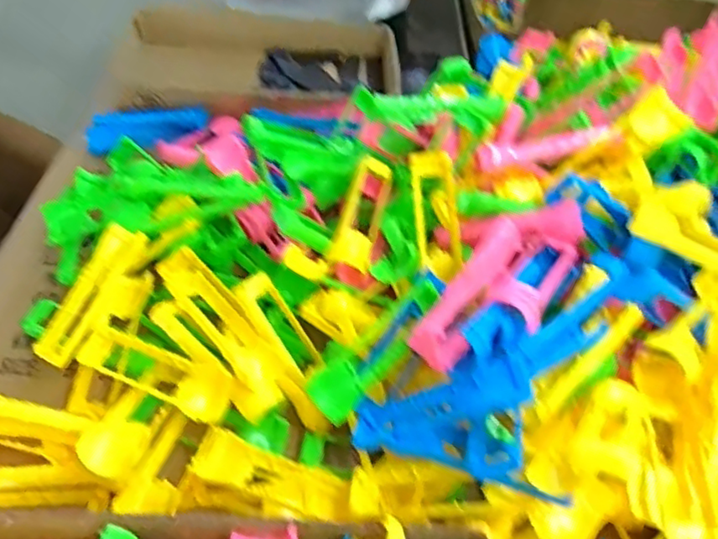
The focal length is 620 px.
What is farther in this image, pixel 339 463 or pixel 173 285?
pixel 173 285

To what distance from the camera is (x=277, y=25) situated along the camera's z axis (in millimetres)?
1051

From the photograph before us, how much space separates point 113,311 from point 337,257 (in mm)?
245

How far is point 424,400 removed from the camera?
533 millimetres

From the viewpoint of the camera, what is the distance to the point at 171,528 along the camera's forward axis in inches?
18.79

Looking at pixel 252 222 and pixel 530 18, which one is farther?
pixel 530 18

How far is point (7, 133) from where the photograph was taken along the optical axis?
4.567ft

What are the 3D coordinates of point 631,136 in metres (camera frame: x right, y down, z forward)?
(0.296, -0.144, 0.672)

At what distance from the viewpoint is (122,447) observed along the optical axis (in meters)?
0.541

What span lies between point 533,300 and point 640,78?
13.20 inches

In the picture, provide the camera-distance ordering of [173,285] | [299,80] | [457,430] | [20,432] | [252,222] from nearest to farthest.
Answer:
[457,430]
[20,432]
[173,285]
[252,222]
[299,80]

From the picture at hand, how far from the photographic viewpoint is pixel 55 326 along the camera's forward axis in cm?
64.5

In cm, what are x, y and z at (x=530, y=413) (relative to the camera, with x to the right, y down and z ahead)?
(14.4, 12.1, 52.1)

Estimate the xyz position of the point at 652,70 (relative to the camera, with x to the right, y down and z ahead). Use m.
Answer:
(0.335, -0.228, 0.708)

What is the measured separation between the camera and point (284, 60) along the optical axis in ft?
3.475

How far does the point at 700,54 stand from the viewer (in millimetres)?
768

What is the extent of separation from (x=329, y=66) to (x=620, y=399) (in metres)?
0.743

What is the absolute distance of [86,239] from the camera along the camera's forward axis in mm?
726

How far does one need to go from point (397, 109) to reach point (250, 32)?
434 millimetres

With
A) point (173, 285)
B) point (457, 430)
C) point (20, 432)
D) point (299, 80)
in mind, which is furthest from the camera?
point (299, 80)

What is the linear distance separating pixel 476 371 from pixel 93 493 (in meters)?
0.355

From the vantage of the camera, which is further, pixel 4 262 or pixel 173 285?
pixel 4 262

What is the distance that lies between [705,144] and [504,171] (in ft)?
0.732
